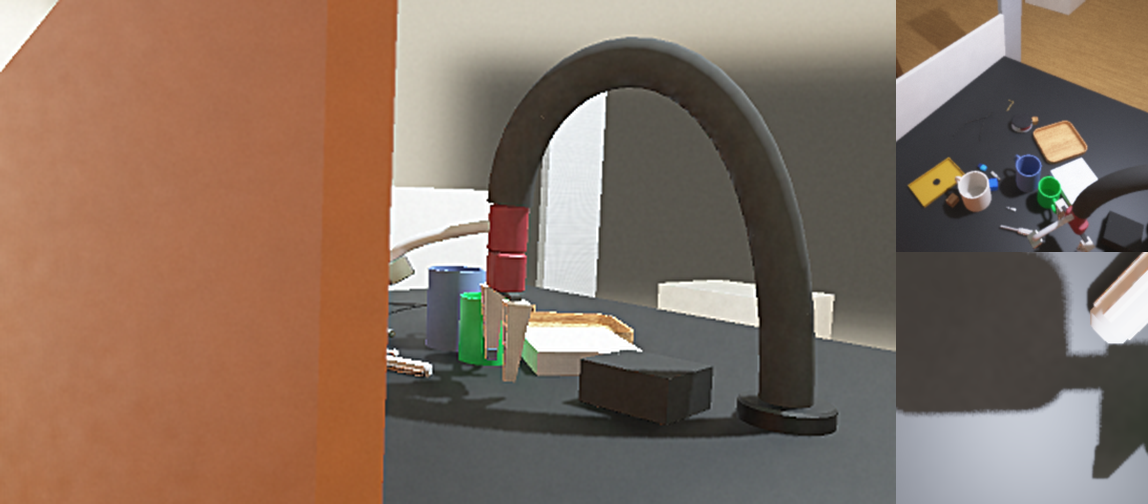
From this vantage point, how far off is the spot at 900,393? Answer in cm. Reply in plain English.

12.9 centimetres.

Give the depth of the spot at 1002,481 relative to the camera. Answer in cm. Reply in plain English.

Somewhere near 14.9 centimetres.

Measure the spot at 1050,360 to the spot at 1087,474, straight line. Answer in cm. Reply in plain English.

Around 5.7 centimetres, point to point.

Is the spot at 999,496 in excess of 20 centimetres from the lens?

No

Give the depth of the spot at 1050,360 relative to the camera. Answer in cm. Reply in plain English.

Looks like 12.5 centimetres.

